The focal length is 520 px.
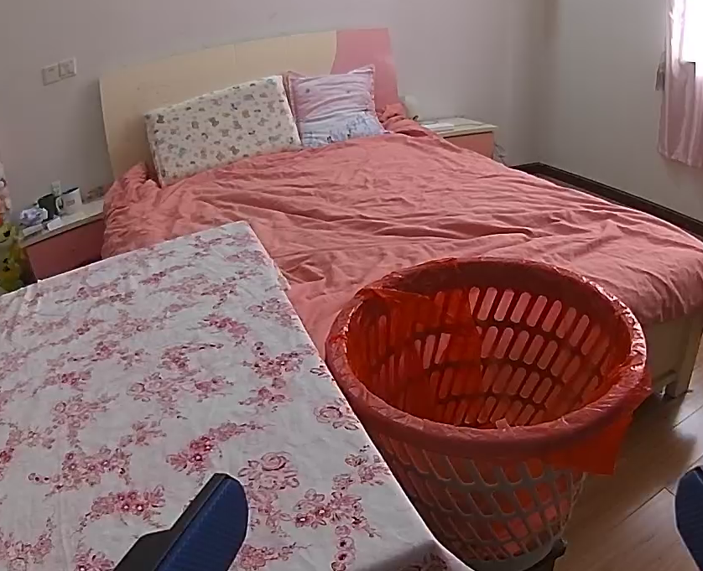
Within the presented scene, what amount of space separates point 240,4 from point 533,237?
1915 millimetres

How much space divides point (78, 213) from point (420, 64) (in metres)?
1.935

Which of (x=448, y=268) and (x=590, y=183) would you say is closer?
(x=448, y=268)

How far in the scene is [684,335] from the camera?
1.160m

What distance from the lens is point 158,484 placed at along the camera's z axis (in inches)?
11.95

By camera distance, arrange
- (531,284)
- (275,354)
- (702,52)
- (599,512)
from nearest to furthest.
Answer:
(275,354) < (531,284) < (599,512) < (702,52)

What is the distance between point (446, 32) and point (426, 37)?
0.458ft

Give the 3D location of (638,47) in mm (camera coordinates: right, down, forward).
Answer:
(1478, -1353, 2296)

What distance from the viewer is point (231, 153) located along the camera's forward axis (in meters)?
2.184

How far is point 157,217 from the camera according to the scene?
5.503 ft

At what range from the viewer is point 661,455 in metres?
1.080

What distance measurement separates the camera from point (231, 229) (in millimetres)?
713

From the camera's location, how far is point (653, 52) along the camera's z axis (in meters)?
2.220

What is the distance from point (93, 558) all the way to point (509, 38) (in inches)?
129.85

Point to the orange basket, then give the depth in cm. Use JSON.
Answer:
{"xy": [491, 370], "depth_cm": 58.4}

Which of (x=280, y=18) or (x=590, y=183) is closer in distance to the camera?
(x=280, y=18)

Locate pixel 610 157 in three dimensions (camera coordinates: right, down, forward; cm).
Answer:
(147.9, -78.8, 270.7)

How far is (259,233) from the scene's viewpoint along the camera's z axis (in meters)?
1.435
